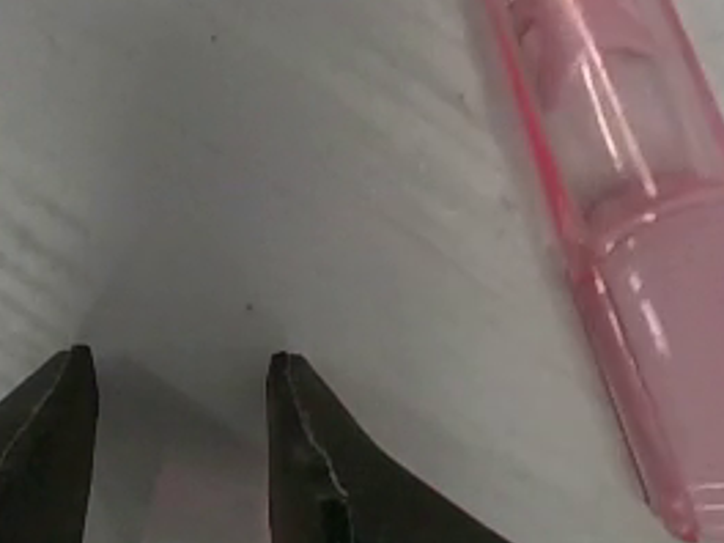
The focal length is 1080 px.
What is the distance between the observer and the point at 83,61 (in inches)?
5.41

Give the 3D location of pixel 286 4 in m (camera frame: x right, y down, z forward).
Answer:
(-0.010, -0.035, 0.138)

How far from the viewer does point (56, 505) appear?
0.377 ft

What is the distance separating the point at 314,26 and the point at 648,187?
4.7 centimetres

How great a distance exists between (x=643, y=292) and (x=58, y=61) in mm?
82

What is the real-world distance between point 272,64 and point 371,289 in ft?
0.109

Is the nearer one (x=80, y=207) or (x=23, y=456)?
(x=23, y=456)

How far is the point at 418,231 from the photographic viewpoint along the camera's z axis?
0.483ft

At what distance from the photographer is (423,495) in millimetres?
97

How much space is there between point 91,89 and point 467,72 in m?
0.049

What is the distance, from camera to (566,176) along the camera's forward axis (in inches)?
5.59

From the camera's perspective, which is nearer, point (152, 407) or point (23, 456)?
point (23, 456)

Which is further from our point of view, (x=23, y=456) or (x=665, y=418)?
(x=665, y=418)

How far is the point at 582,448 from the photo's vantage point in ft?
0.515

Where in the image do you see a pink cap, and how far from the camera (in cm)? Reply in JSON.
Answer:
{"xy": [659, 228], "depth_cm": 14.2}

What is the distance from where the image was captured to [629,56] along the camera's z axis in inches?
5.50

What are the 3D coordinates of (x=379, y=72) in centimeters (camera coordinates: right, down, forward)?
(0.2, -2.6, 14.2)

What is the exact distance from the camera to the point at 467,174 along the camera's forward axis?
5.74 inches
